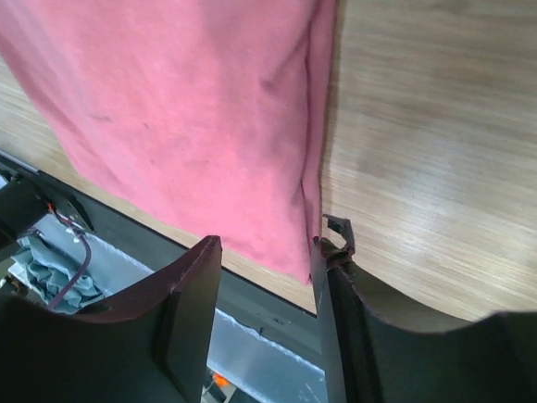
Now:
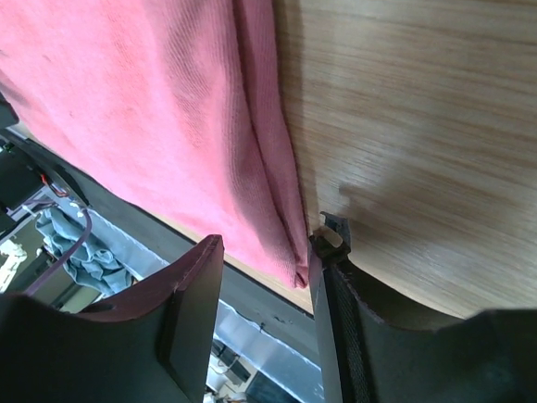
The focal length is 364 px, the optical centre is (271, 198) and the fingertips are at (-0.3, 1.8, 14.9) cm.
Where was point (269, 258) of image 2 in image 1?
[293, 261]
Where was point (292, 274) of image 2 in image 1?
[308, 274]
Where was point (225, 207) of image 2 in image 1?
[264, 225]
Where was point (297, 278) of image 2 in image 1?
[309, 279]
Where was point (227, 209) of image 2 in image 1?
[265, 227]
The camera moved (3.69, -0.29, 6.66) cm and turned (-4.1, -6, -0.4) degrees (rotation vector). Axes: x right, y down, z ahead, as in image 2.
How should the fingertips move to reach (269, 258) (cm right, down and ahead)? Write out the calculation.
In image 1: (293, 261)
Lens distortion: small
Without the rotation = (293, 261) rotated by (4.1, 6, 0.4) degrees = (331, 235)
Parallax in x = 331 - 269 = 62 px
Pixels from centre = 331 - 271 = 60 px
Depth = (focal length × move right - pixels from centre × move ahead) / parallax = (364 × 3.69 - 60 × 6.66) / 62 = (1343.16 - 399.6) / 62 = 943.56 / 62 = 15.2 cm
Right of the camera = (x - centre x) × depth / focal length = (269 - 271) × 15.2 / 364 = -0.1 cm
Down from the camera = (y - centre y) × depth / focal length = (258 - 198) × 15.2 / 364 = 2.5 cm
Offset = (right, down, depth) - fingertips = (-0.1, 2.5, 15.2) - (-0.3, 1.8, 14.9) = (0.2, 0.7, 0.3) cm
Would closing now pinch that exact spot? yes
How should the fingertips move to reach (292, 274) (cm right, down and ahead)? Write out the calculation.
In image 1: (308, 274)
Lens distortion: small
Without the rotation = (308, 274) rotated by (4.1, 6, 0.4) degrees = (346, 249)
Parallax in x = 346 - 292 = 54 px
Pixels from centre = 346 - 271 = 75 px
Depth = (focal length × move right - pixels from centre × move ahead) / parallax = (364 × 3.69 - 75 × 6.66) / 54 = (1343.16 - 499.5) / 54 = 843.66 / 54 = 15.6 cm
Right of the camera = (x - centre x) × depth / focal length = (292 - 271) × 15.6 / 364 = 0.9 cm
Down from the camera = (y - centre y) × depth / focal length = (274 - 198) × 15.6 / 364 = 3.3 cm
Offset = (right, down, depth) - fingertips = (0.9, 3.3, 15.6) - (-0.3, 1.8, 14.9) = (1.2, 1.5, 0.7) cm
Would closing now pinch that exact spot? maybe
